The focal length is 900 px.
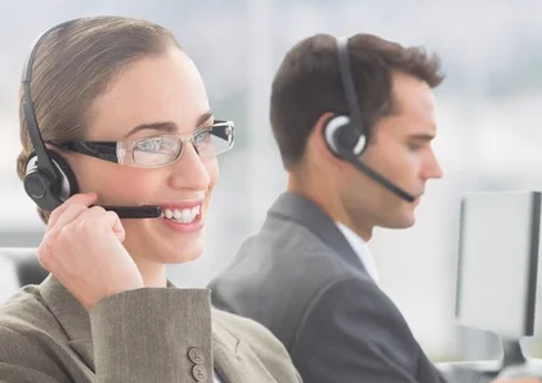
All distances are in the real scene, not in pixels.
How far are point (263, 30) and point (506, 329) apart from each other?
13.6 ft

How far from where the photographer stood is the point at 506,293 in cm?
215

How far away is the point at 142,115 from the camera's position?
1.10 meters

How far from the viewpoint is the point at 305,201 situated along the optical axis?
175 centimetres

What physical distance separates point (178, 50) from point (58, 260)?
0.31m

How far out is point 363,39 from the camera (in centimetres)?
179

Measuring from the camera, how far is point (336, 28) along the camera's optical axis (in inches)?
248

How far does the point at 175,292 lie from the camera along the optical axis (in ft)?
3.31

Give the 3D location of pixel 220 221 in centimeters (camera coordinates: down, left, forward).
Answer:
(20, 32, 583)

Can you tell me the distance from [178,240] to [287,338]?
0.48 m

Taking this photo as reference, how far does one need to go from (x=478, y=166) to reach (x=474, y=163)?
0.12 ft

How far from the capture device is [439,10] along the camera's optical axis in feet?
19.8

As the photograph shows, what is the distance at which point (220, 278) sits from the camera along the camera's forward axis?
5.80ft

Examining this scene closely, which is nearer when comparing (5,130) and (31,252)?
(31,252)

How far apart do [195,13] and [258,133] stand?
1.03m

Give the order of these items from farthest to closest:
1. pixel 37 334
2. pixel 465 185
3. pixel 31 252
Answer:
pixel 465 185 → pixel 31 252 → pixel 37 334

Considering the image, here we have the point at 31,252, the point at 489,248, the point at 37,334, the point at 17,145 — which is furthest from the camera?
the point at 489,248

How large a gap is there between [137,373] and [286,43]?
5386 millimetres

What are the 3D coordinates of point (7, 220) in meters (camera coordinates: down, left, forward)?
(0.19, 1.69, 5.81)

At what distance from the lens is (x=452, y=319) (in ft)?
7.76

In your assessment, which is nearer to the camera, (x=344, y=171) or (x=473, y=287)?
(x=344, y=171)

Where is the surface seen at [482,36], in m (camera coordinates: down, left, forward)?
(-1.00, -1.37, 5.83)

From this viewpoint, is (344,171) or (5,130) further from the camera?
(5,130)
